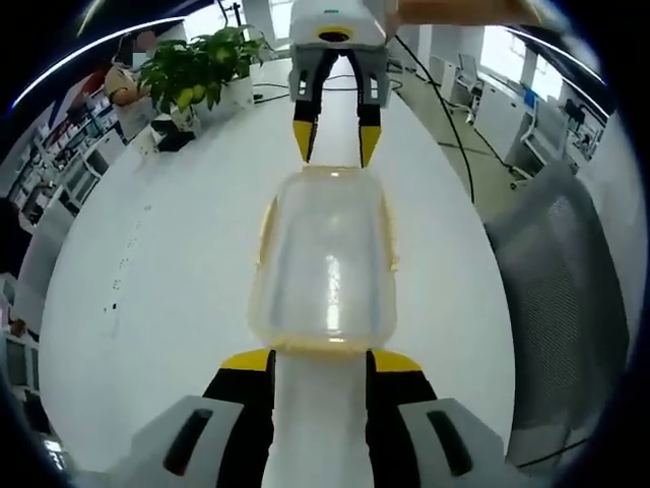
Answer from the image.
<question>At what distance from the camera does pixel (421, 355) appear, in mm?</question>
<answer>184 mm</answer>
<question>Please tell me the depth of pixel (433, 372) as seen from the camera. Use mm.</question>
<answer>173 mm</answer>
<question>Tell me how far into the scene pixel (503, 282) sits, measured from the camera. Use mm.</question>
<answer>232 mm</answer>
